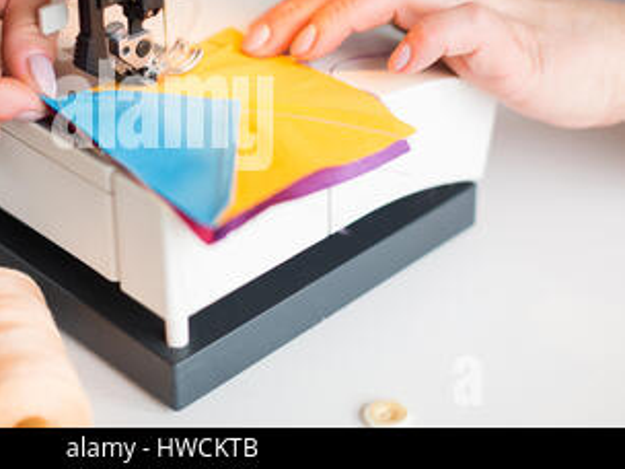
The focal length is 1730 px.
How much distance lies between the folded fabric scrap @ (237, 134) and the blue fabric piece @ (165, 142), point to point, in inches? Digits only.
1.1
What distance separates the blue fabric piece @ (165, 142) from the camera, in inches? Digits only.
27.0
What is the depth value of the folded fabric scrap @ (237, 134), in inches? Digits only.
27.1
Along its longest axis, how long is the folded fabric scrap @ (237, 134), in inches? Digits only.
5.7
